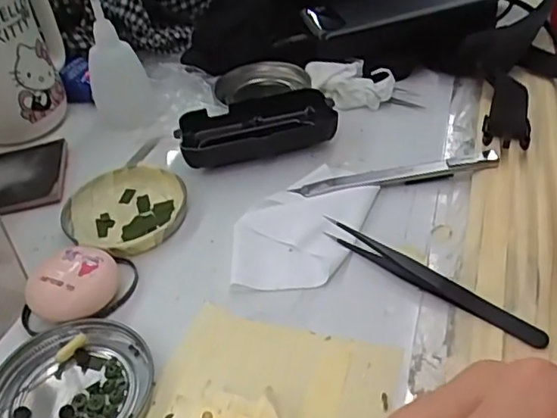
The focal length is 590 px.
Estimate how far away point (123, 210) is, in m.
0.377
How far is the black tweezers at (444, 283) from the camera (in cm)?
31.3
